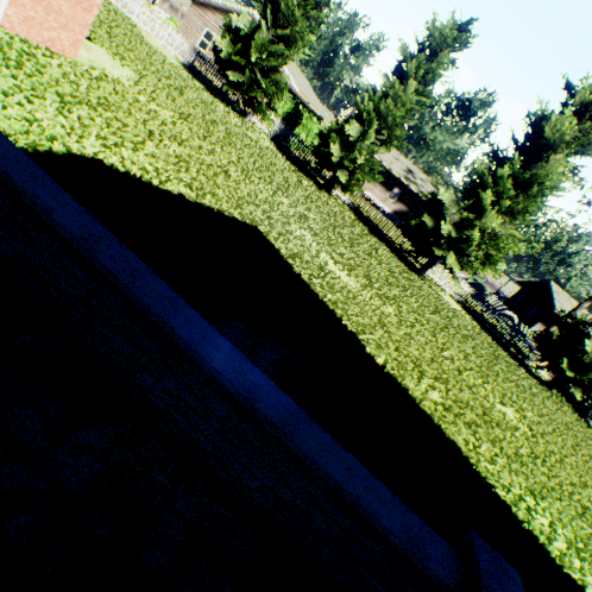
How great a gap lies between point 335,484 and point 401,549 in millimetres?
606

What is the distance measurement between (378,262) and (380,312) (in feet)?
20.7

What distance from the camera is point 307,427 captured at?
2.71 m

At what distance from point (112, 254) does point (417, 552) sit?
114 inches

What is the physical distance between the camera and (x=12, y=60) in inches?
235

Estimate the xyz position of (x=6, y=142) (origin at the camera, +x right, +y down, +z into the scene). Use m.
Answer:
(-2.18, -1.16, 2.68)

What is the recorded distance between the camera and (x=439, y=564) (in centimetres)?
269

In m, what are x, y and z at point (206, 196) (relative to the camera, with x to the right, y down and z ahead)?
(-1.83, -2.02, 7.50)

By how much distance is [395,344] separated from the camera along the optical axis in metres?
8.76

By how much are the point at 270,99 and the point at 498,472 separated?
21.6 m

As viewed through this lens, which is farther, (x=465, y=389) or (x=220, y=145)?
(x=220, y=145)

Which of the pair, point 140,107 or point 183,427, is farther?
point 140,107

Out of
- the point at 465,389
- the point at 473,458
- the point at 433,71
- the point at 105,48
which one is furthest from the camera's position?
the point at 433,71

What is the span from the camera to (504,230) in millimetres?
19749

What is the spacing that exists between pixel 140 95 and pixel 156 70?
566 centimetres

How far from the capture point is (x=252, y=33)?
808 inches

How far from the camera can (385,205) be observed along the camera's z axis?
147 feet

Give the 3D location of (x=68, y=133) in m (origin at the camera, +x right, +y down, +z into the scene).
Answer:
(-3.44, -2.46, 5.44)

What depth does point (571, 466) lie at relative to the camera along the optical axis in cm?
1158

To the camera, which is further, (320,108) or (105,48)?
(320,108)

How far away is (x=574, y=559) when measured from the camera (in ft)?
22.6

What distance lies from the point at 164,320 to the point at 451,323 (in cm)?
1579

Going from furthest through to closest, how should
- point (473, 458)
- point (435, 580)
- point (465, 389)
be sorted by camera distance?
point (465, 389), point (473, 458), point (435, 580)
